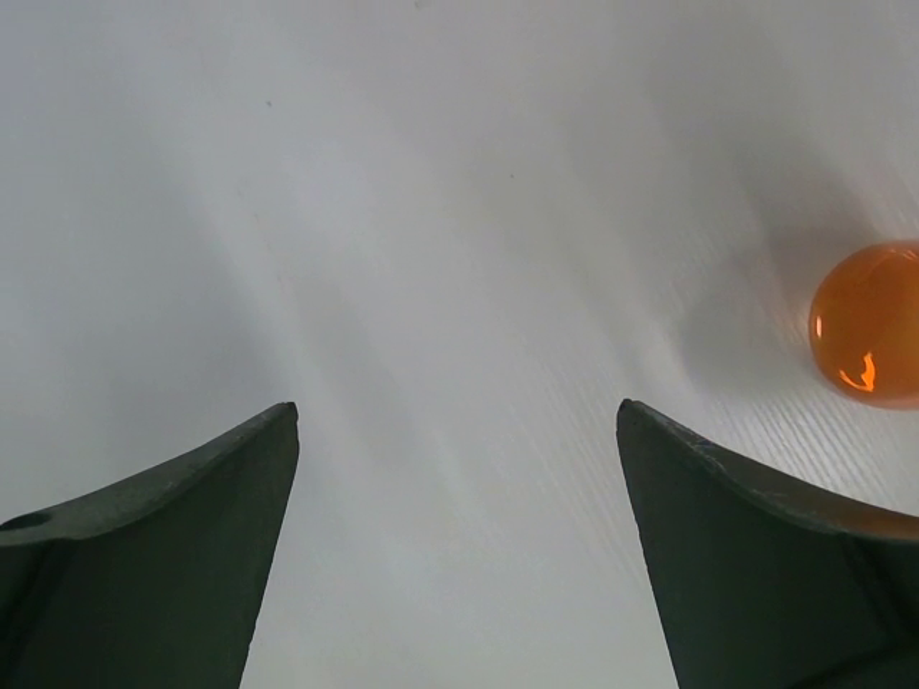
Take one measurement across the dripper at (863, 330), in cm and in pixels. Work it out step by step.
Real size ≈ 8.1 cm
Edges: (863, 249), (863, 402)
Size in pixels = 402 − 249 = 153 px
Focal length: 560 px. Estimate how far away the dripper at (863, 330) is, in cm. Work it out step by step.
Depth = focal length × real size ÷ size in pixels = 560 × 8.1 ÷ 153 = 29.6 cm
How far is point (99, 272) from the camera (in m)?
0.335
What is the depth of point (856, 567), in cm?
6.0
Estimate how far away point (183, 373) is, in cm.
33.2
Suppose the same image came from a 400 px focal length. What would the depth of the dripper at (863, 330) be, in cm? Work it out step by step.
Depth = focal length × real size ÷ size in pixels = 400 × 8.1 ÷ 153 = 21.2 cm
